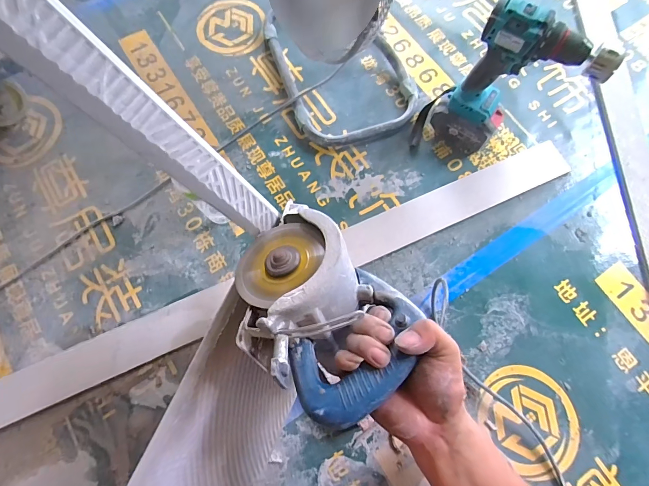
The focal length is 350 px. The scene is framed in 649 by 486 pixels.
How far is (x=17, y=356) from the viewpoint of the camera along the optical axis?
623mm

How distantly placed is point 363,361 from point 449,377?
0.237 ft

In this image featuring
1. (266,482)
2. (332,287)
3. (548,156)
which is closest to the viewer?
(332,287)

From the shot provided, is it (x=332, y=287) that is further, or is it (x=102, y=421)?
(x=102, y=421)

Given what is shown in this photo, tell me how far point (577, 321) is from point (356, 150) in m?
0.509

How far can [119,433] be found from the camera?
0.583 meters

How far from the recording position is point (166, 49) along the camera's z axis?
789 mm

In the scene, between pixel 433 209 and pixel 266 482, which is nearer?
pixel 266 482

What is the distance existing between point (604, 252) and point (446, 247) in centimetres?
29.5

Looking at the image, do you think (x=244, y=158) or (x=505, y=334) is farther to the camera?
(x=244, y=158)

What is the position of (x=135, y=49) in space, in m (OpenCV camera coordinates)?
(-0.416, -0.431, 0.786)

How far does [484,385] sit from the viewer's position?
1.854ft

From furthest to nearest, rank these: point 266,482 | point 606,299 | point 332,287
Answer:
point 606,299, point 266,482, point 332,287

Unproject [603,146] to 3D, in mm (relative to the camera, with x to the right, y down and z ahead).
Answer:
(564, -195, 677)

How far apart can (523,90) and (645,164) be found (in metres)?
0.270

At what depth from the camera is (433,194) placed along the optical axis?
656 millimetres

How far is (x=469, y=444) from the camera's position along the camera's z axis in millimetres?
300

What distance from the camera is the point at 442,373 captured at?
11.51 inches

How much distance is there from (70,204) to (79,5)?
0.485 m

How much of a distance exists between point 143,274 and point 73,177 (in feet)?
0.841

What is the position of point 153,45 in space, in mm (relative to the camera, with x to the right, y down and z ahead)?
(-378, -441, 790)

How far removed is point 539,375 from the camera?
0.578 metres

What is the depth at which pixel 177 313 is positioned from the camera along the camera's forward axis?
0.611 meters
